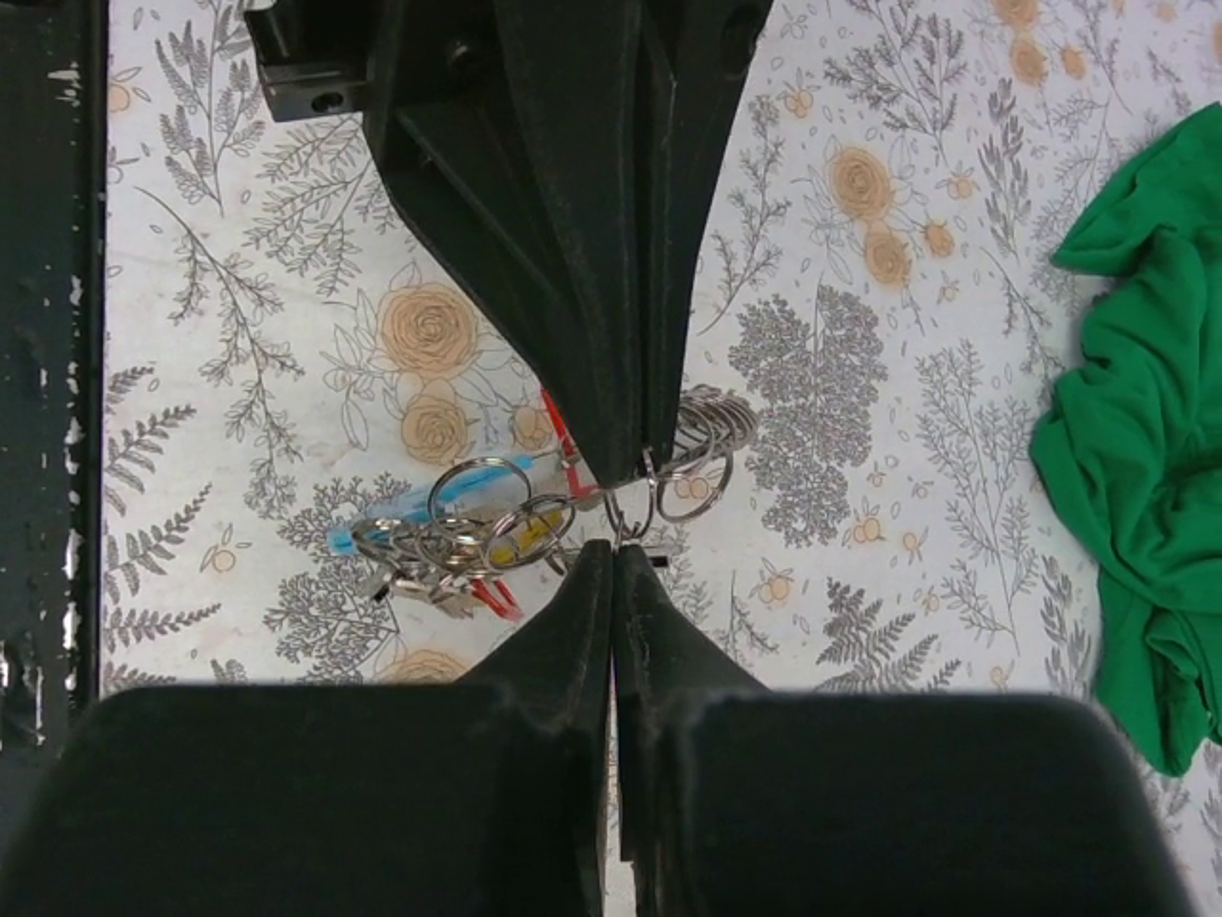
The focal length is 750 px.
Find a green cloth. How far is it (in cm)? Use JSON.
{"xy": [1127, 447], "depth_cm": 38.1}
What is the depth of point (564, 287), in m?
0.131
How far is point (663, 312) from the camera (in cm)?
13.0
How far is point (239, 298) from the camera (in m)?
0.277
